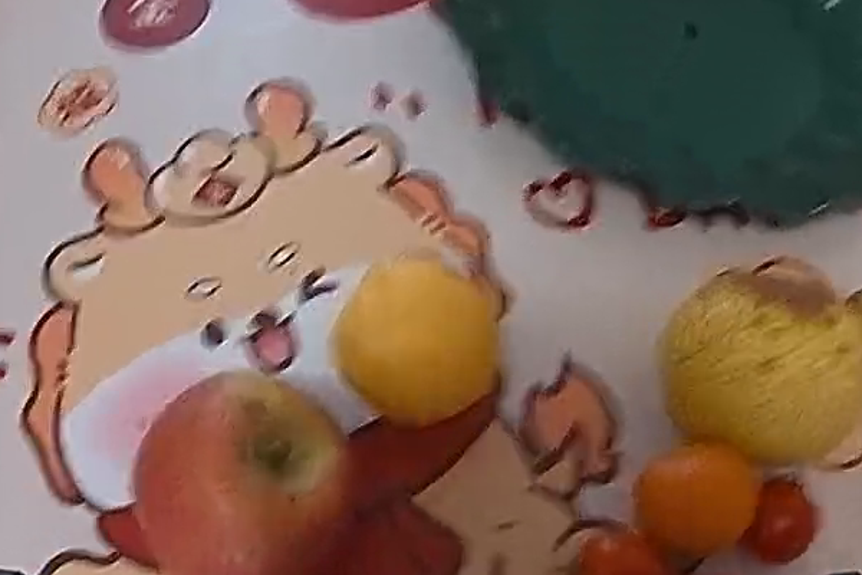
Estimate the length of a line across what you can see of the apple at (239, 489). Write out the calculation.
Physical size ≈ 6.0 cm
Endpoints: (132, 489), (349, 489)
Apparent size = 349 − 132 = 217 px
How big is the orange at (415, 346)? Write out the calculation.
Physical size ≈ 5.2 cm
Endpoints: (414, 427), (418, 258)
Apparent size = √((418 − 414)² + (427 − 258)²) = 169 px
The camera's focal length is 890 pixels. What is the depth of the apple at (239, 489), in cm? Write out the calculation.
Distance = focal length × physical size / apparent size = 890 × 6.0 / 217 = 24.6 cm
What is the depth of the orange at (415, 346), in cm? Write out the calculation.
Distance = focal length × physical size / apparent size = 890 × 5.2 / 169 = 27.4 cm
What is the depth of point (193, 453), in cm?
22.7
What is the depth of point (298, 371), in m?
0.30
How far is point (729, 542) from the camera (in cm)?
25.3
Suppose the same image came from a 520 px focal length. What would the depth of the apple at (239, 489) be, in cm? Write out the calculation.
Distance = focal length × physical size / apparent size = 520 × 6.0 / 217 = 14.4 cm
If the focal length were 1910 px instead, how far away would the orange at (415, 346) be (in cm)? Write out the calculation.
Distance = focal length × physical size / apparent size = 1910 × 5.2 / 169 = 58.8 cm
